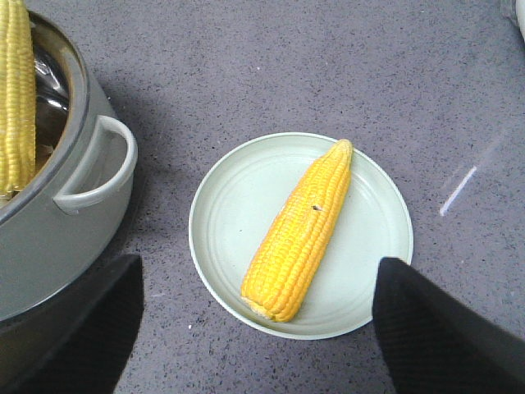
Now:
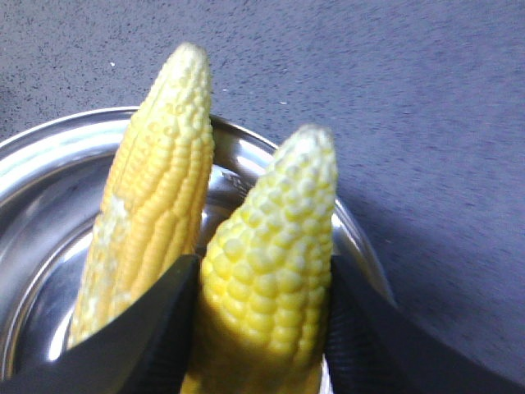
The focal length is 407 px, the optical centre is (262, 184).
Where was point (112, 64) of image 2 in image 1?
out of view
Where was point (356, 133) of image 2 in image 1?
[115, 53]
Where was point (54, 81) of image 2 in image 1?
out of view
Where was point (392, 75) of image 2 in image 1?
[133, 19]
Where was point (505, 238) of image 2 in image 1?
[219, 84]
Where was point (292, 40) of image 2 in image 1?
[60, 14]
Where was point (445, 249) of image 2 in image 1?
[183, 99]
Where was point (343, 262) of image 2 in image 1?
on the gripper
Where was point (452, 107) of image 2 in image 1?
[175, 27]
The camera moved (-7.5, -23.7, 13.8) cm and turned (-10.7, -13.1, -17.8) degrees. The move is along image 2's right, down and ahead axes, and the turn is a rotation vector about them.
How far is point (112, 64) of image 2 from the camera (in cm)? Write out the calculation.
Same point in image 1: out of view, so can't triangulate
Estimated depth ≈ 38.0 cm
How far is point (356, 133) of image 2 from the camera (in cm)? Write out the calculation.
Same point in image 1: (115, 53)
Lens distortion: small
Without the rotation = (115, 53) rotated by (10.7, 13.1, 17.8) degrees = (264, -56)
Disparity in y = -56 − 133 = -189 px
Pixels from centre = -56 − 184 = -240 px
Depth = (focal length × move down − pixels from centre × move ahead) / disparity = (407 × (-23.7) − (-240) × 13.8) / (-189) = (-9645.9 − (-3312)) / (-189) = -6333.9 / (-189) = 33.5 cm
